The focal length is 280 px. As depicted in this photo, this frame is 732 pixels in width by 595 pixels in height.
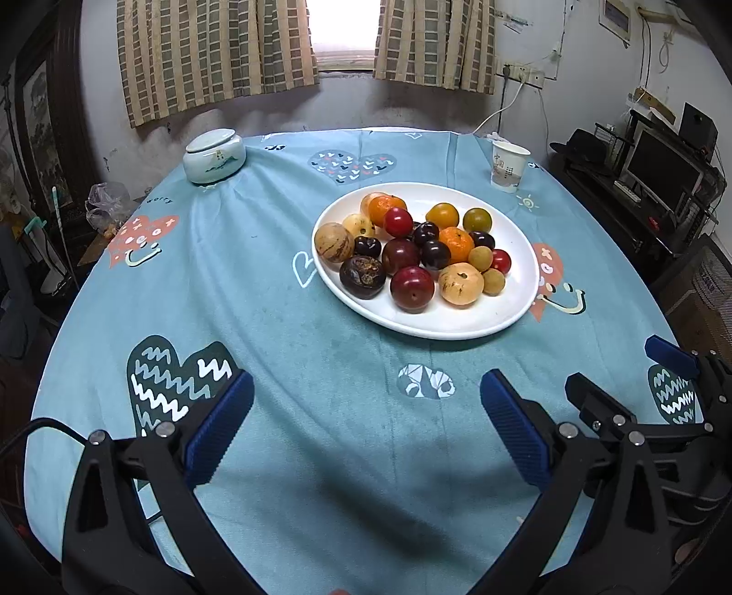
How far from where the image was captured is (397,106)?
0.974m

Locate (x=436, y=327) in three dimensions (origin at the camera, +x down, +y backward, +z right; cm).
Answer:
(3.5, -25.3, 6.5)

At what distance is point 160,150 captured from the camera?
3.083 ft

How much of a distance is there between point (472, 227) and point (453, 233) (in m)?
0.059

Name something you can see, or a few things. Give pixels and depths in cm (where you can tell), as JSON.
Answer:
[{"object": "paper cup", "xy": [508, 166], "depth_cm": 41.2}, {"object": "lidded ceramic jar", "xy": [214, 155], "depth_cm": 43.2}, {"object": "white plate", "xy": [513, 316], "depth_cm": 23.1}, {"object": "monitor", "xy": [658, 168]}]

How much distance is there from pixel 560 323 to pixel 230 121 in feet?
4.213

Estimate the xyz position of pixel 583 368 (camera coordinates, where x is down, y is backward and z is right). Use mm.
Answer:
(81, -220, 226)

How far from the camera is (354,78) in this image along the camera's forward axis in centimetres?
87.5

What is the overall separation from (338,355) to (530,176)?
1.739 feet

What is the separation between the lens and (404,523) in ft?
0.478

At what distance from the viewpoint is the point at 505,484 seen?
16.0 centimetres

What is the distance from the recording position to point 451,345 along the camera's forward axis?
246mm

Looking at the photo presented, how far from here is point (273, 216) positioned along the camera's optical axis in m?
0.379

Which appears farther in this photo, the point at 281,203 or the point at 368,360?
the point at 281,203

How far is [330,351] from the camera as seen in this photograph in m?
0.243

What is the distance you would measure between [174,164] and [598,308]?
154.4 centimetres

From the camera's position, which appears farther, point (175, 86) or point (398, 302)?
point (175, 86)

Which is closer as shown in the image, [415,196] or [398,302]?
[398,302]
